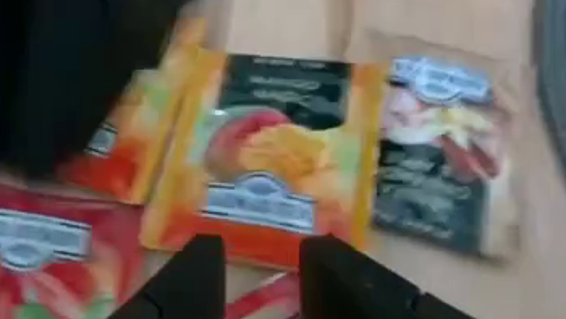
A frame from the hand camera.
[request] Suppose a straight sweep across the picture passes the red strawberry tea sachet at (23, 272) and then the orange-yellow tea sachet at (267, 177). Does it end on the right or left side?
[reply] Right.
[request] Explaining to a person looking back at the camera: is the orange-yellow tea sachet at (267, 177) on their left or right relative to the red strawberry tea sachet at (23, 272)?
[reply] Left.
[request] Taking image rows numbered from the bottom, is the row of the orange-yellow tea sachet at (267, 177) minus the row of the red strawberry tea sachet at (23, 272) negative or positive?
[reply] Positive.
